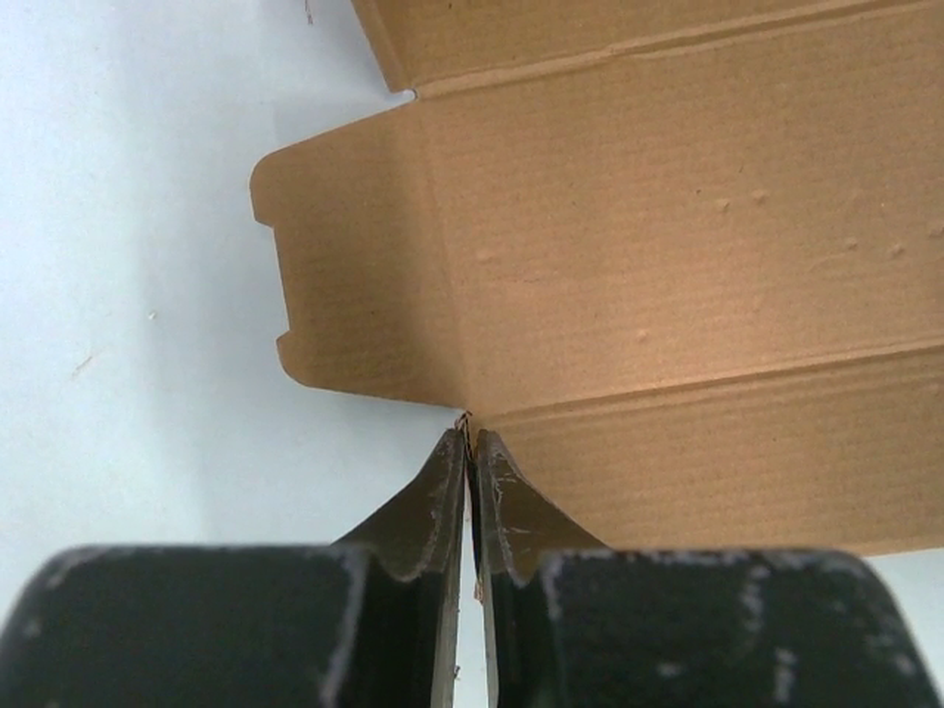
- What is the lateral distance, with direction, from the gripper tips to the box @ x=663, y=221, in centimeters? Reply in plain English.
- About 5.3 centimeters to the right.
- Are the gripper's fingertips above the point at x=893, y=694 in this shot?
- Yes.
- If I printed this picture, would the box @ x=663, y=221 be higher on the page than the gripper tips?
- Yes.
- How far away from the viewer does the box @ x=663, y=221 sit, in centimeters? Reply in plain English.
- Roughly 15.0 centimeters from the viewpoint.
